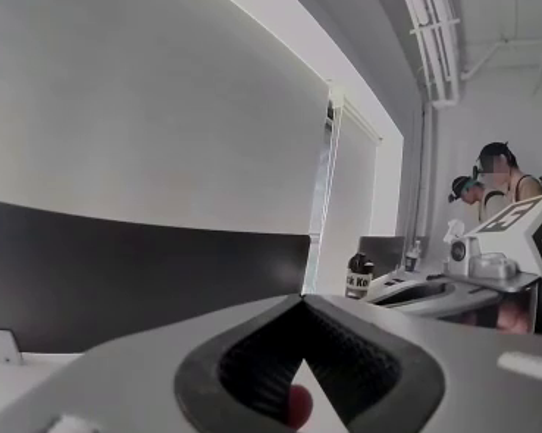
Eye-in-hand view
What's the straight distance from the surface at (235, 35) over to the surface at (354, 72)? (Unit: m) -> Around 0.592 m.
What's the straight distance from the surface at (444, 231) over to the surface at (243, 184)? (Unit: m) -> Around 2.789 m.
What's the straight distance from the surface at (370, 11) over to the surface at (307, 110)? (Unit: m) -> Around 1.051 m.
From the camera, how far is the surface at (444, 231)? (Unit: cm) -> Around 231.4 cm.
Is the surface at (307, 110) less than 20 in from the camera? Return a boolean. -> False
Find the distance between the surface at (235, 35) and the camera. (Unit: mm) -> Around 597 mm.
